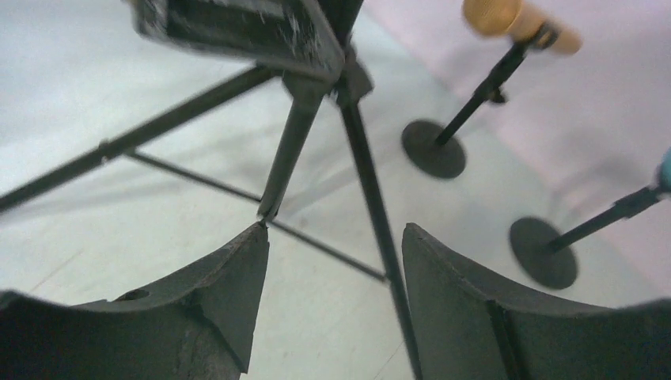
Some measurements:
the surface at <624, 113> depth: 19 inches
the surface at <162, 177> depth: 14 inches
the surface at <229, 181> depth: 15 inches
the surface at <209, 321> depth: 3 inches
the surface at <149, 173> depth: 14 inches
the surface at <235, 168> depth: 16 inches
